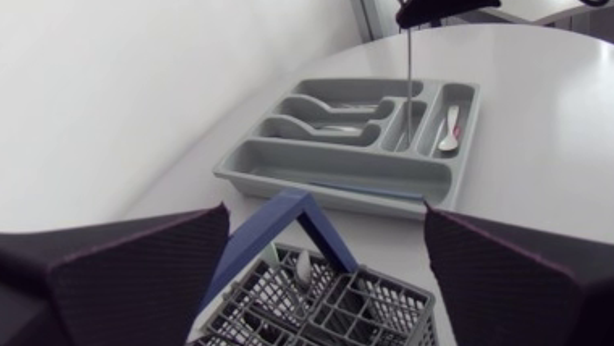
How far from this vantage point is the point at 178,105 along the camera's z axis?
0.760m

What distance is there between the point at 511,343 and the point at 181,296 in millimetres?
72

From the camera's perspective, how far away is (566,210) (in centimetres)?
34.2

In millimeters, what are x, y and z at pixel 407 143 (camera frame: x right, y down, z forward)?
(150, -43, 528)

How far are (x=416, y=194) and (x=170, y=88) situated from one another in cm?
56.0

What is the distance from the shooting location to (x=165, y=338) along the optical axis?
0.074 meters

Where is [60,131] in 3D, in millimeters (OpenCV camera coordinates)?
(-452, -57, 558)

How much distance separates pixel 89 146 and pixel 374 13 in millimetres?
747

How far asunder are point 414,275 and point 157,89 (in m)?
0.614

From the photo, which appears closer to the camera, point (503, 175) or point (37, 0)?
point (503, 175)

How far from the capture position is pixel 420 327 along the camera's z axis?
209 mm

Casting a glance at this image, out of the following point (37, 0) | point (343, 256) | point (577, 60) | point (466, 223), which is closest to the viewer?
point (466, 223)

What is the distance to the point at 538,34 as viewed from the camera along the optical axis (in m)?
0.653

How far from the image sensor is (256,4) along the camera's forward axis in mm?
889

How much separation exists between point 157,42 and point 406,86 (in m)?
0.511

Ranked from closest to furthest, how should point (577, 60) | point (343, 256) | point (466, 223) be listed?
point (466, 223), point (343, 256), point (577, 60)

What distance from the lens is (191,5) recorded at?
737 millimetres

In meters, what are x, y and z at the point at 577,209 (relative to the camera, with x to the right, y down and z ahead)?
(0.306, 0.053, 0.337)

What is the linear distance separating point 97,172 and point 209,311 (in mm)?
387

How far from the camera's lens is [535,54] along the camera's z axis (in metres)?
0.600

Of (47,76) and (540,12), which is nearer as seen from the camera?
(47,76)

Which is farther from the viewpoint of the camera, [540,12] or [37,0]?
[540,12]

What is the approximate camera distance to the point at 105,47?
0.601 m
